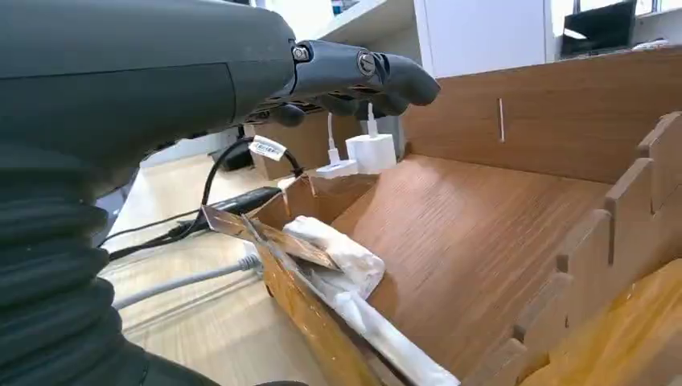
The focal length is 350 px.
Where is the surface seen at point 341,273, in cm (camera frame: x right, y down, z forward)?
(-0.3, 4.3, 18.7)

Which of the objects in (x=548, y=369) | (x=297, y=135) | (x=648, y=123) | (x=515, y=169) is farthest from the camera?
(x=297, y=135)

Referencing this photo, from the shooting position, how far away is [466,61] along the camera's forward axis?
1.197 feet

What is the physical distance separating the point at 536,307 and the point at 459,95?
15.8cm

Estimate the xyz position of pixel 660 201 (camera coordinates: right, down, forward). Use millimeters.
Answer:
(103, 2, 111)

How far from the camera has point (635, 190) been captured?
10.3 cm

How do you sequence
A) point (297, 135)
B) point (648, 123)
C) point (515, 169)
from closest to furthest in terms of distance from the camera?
point (648, 123) → point (515, 169) → point (297, 135)

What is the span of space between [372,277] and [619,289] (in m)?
0.104

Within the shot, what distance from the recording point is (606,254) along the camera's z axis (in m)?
0.101

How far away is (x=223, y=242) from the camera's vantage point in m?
0.380

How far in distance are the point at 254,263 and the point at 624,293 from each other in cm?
24.8

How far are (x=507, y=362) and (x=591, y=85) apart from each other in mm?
129

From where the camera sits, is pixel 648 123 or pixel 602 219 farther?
pixel 648 123

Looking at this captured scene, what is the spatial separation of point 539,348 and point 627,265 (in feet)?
0.153

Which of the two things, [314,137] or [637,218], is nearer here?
[637,218]

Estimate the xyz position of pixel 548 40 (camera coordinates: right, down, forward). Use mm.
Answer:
(242, -185, 407)

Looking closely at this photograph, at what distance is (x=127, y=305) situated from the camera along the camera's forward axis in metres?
0.264

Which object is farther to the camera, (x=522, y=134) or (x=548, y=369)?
(x=522, y=134)

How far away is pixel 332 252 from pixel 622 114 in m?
0.152

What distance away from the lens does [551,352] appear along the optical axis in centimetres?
9.4

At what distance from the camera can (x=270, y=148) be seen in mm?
307

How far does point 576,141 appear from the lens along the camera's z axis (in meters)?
0.162

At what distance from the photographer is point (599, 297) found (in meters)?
0.103
